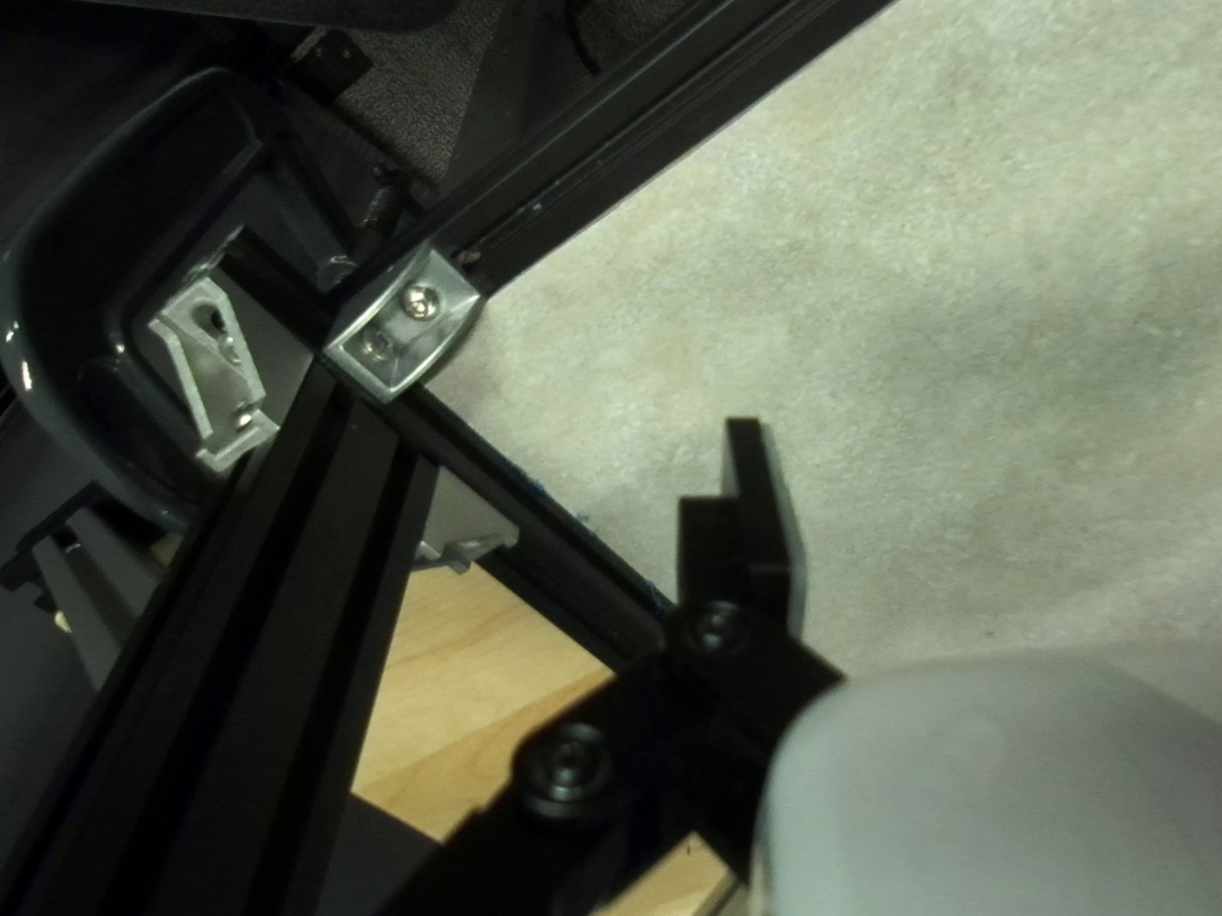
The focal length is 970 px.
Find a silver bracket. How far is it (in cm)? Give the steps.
Location: (405, 317)
Edge pixels: (348, 373), (457, 272)
Size in the image = √((457 − 348)² + (373 − 272)²) = 149 px
Actual size ≈ 3.4 cm
Distance = focal length × actual size / size in the image = 970 × 3.4 / 149 = 22.1 cm
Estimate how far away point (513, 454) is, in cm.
26.0
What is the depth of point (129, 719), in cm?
14.3
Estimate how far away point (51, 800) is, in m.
0.131
